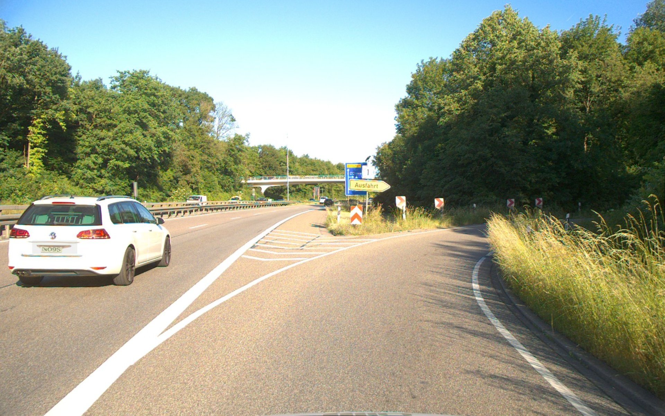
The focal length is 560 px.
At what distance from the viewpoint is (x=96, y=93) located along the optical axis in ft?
235

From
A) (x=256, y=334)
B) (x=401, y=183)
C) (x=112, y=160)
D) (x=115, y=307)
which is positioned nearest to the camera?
(x=256, y=334)

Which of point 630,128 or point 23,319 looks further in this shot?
point 630,128

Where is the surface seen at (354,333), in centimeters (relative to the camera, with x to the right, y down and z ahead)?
(19, 147, 668)

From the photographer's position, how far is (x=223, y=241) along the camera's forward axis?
1941 cm

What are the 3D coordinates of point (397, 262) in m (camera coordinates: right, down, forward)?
(1.59, 1.46, 14.87)

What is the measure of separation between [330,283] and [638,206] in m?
11.4

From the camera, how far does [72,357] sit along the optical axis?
5.41 metres

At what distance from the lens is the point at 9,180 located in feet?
193

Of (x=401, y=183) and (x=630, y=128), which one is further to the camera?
(x=401, y=183)

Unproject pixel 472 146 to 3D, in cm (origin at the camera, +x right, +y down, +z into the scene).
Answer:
(1076, -446, 4482)

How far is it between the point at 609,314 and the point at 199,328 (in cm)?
456

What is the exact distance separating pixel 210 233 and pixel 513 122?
37.2m

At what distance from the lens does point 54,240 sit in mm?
7388

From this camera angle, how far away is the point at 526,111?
1785 inches

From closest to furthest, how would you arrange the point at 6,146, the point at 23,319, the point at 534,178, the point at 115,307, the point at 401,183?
the point at 23,319, the point at 115,307, the point at 534,178, the point at 401,183, the point at 6,146

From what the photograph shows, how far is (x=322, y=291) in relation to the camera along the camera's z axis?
963 cm

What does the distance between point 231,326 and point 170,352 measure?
128 centimetres

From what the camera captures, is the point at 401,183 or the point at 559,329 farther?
the point at 401,183

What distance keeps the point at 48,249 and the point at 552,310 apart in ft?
21.7

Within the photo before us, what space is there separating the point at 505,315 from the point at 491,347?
6.44 ft

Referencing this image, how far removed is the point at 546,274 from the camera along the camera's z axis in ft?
25.0

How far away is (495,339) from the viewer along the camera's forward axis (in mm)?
6584
